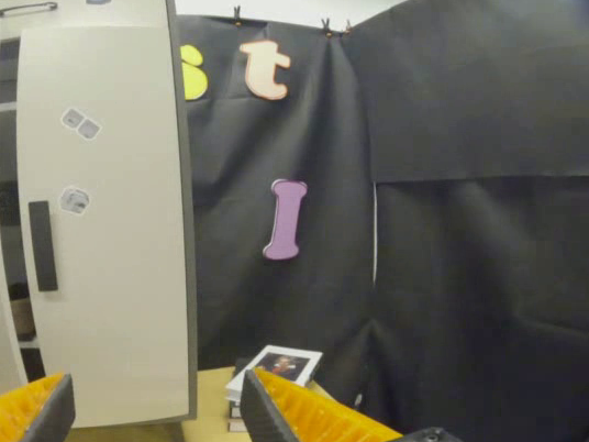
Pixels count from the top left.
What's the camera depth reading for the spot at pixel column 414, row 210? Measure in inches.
45.1

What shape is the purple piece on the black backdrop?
It is shaped like a capital letter I, with wider rounded ends.

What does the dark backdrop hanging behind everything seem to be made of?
Black fabric or similar sheeting

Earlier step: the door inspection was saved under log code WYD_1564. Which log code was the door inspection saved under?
WYD_1564

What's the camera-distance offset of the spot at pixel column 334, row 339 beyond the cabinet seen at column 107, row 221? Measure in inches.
33.5

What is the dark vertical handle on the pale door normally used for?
Pulling the door open

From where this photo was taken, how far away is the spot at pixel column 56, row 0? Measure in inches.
16.0

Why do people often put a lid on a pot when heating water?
A lid keeps heat in, so the water boils faster.

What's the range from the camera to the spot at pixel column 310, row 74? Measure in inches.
49.2

